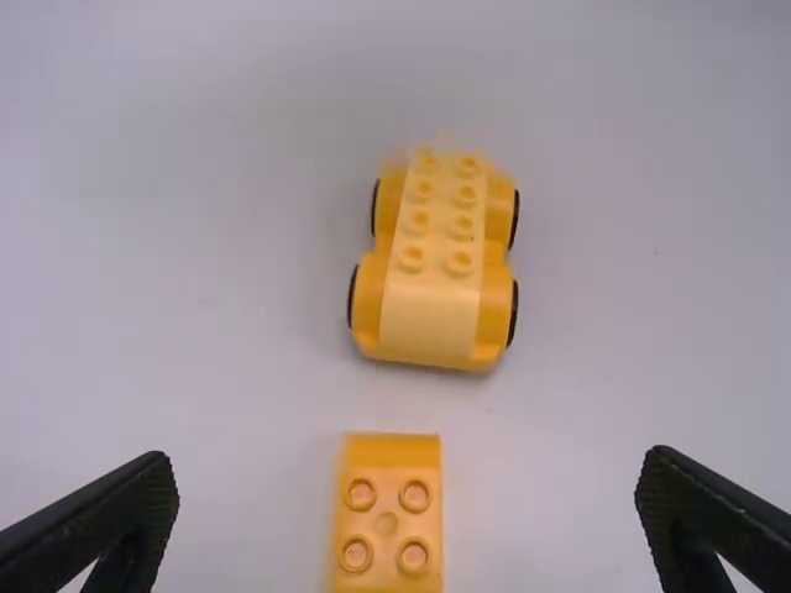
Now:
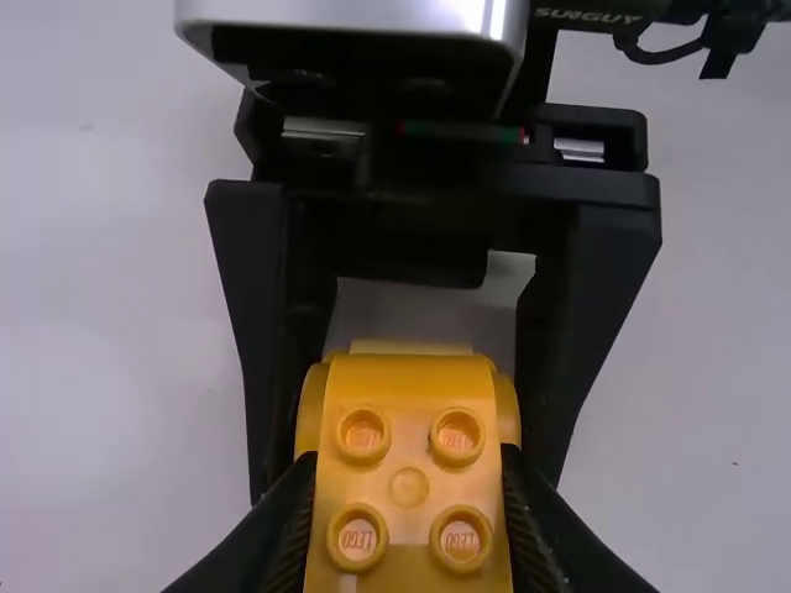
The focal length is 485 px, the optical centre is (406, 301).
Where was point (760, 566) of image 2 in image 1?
[673, 303]
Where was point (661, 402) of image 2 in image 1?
[618, 218]
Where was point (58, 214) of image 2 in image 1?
[196, 113]
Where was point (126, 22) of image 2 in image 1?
out of view
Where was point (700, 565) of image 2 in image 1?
[633, 302]
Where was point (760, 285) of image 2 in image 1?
[703, 151]
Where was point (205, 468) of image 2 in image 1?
[314, 250]
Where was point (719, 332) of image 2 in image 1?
[667, 179]
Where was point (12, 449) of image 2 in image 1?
[194, 239]
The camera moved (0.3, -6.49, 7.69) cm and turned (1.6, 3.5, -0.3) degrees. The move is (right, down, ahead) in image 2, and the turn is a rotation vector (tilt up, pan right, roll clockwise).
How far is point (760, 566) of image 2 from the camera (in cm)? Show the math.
Same point in image 1: (673, 303)
Lens distortion: small
Corrected for the turn = (673, 303) rotated by (-1.6, -3.5, 0.3) degrees = (636, 318)
Parallax in y = 318 - 566 = -248 px
Pixels from centre = 318 - 301 = 17 px
Depth = (focal length · move down - pixels from centre · move ahead) / parallax = (485 · (-6.49) - 17 · 7.69) / (-248) = (-3147.65 - 130.73) / (-248) = -3278.38 / (-248) = 13.2 cm
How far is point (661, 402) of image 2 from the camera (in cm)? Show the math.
Same point in image 1: (618, 218)
Lens distortion: small
Corrected for the turn = (618, 218) rotated by (-1.6, -3.5, 0.3) degrees = (583, 235)
Parallax in y = 235 - 402 = -167 px
Pixels from centre = 235 - 301 = -66 px
Depth = (focal length · move down - pixels from centre · move ahead) / parallax = (485 · (-6.49) - (-66) · 7.69) / (-167) = (-3147.65 - (-507.54)) / (-167) = -2640.11 / (-167) = 15.8 cm
